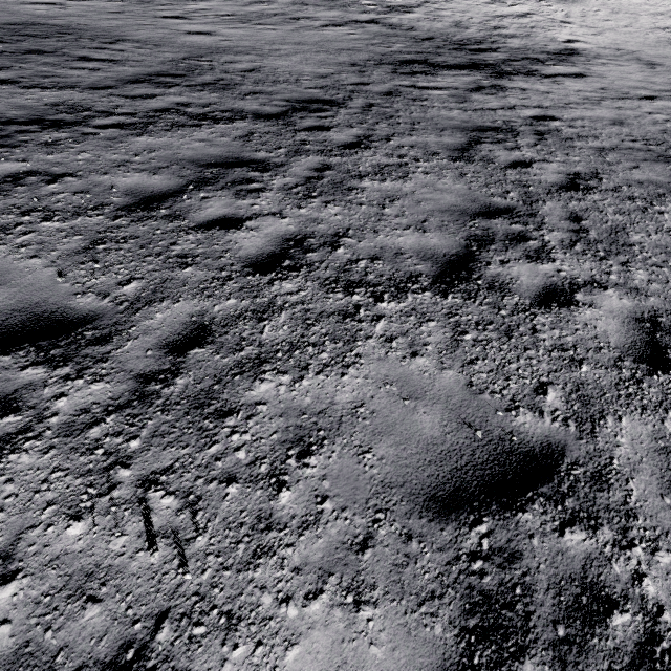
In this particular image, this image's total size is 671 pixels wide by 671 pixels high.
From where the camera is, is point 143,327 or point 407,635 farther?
point 143,327

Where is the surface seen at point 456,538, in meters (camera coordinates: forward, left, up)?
(2.13, -0.77, -1.29)

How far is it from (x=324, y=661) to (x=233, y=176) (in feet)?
18.6

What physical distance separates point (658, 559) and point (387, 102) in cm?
1006

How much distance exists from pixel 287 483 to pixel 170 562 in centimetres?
77

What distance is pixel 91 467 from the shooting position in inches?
87.8

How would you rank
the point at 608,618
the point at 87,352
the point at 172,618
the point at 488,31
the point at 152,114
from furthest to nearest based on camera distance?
1. the point at 488,31
2. the point at 152,114
3. the point at 87,352
4. the point at 608,618
5. the point at 172,618

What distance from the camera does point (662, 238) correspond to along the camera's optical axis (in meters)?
5.04

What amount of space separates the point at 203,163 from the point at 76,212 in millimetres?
2122

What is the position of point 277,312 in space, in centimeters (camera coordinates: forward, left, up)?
(332, 58, 22)

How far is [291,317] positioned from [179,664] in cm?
246

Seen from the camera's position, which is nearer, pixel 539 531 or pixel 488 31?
pixel 539 531

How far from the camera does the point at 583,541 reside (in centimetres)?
218

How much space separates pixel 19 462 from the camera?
2215mm

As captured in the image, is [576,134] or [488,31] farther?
[488,31]

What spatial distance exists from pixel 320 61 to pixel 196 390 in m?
12.7

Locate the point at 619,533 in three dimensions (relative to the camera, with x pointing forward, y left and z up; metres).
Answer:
(2.23, -1.88, -1.31)

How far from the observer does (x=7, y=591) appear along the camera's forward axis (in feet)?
5.87

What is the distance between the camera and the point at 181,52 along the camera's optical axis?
10.5 m

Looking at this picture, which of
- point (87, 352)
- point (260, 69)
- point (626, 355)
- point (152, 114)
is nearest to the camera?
point (87, 352)

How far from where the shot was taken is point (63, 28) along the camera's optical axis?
11.5m

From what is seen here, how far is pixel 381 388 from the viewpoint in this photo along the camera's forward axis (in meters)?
2.83

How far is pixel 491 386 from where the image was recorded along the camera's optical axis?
2.94 m
